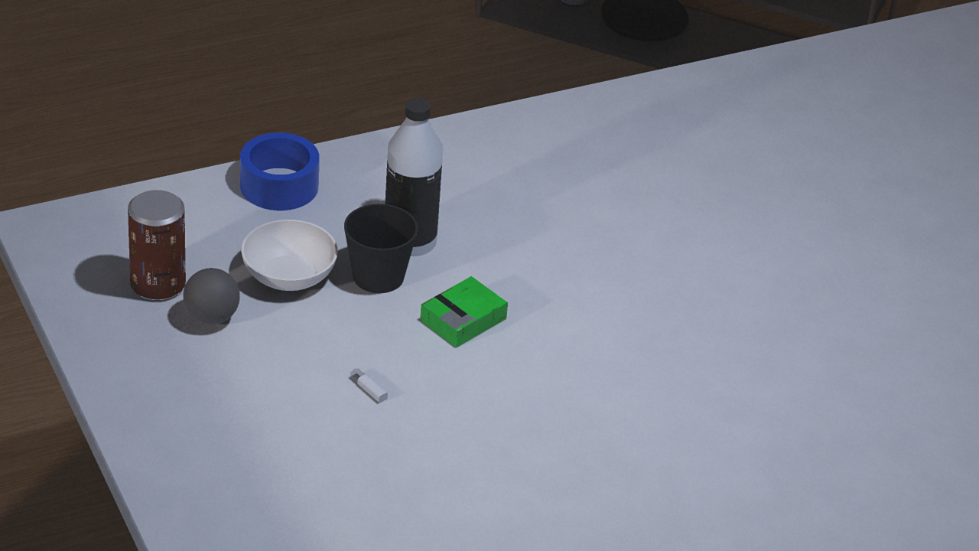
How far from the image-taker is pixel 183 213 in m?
2.90

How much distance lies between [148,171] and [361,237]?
143.4 cm

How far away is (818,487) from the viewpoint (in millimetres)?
2785

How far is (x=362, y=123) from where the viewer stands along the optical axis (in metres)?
4.52

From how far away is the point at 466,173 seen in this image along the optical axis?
3.19m

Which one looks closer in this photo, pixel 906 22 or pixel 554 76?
pixel 906 22

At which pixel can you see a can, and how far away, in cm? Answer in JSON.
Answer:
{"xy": [157, 245], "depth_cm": 289.7}

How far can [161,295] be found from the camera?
2.95m

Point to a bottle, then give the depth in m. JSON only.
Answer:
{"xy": [416, 173], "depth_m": 2.969}

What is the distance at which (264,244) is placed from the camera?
9.917 feet

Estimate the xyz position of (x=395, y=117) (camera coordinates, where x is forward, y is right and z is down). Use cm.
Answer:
(453.8, -17.3, -28.9)

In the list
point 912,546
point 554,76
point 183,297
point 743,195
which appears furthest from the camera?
point 554,76

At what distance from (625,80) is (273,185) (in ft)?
1.84

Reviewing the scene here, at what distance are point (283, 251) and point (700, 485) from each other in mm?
612

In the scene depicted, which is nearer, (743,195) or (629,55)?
(743,195)

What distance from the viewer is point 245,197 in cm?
311.9

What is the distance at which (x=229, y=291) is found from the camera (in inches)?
113.97

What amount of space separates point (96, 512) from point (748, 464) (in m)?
1.28

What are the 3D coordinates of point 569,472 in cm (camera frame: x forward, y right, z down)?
(277.8, 9.0, 22.1)
